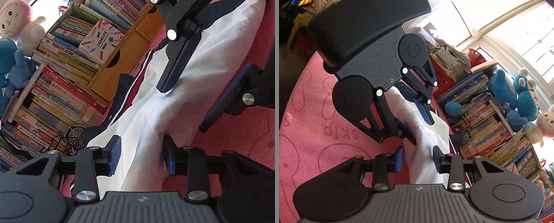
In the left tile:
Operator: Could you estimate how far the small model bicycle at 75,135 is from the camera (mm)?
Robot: 540mm
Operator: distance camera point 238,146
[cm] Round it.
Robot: 15cm
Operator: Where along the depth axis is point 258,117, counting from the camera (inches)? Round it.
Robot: 6in
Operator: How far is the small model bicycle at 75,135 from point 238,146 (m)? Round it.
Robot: 0.48m
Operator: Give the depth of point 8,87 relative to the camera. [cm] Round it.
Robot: 47cm
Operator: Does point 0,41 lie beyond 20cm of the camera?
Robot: yes
